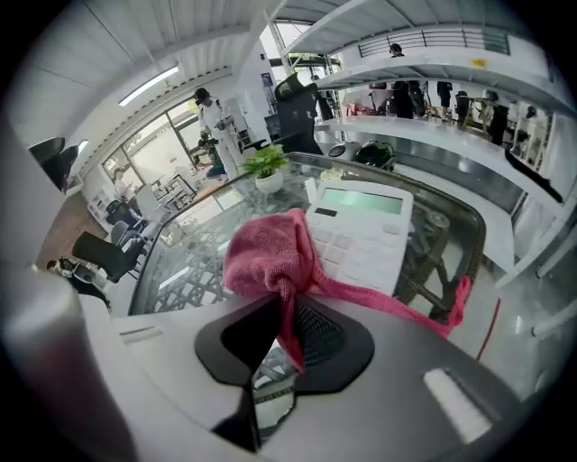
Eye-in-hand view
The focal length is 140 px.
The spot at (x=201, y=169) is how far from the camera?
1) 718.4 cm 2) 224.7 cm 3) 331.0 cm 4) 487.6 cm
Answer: 3
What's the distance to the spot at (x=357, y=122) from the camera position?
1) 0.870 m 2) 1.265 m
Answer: 1
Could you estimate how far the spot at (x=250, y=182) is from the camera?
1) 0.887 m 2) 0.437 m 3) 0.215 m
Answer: 2
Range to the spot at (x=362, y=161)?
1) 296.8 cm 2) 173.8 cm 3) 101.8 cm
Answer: 3
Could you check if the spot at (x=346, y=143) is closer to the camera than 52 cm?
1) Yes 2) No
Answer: 2
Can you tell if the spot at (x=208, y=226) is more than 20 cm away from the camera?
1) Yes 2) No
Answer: 1
